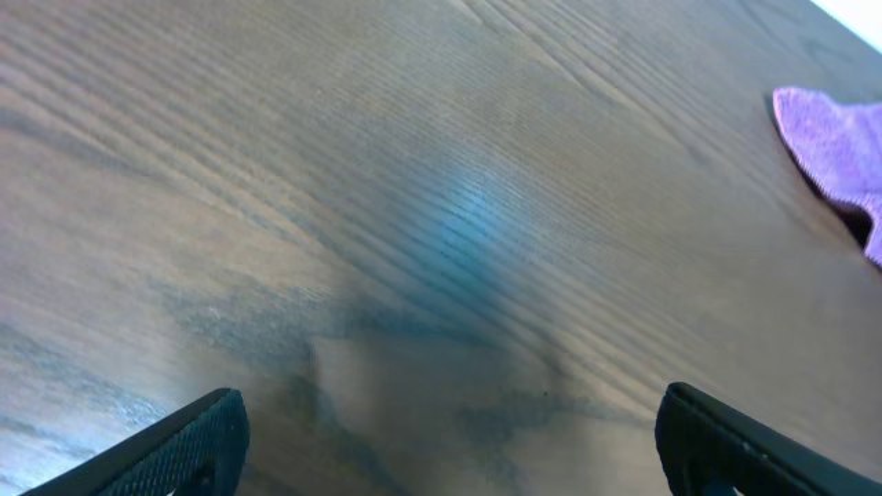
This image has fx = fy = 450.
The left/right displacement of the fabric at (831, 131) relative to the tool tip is 32.4 cm to the right.
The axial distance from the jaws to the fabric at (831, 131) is 30.6 cm.
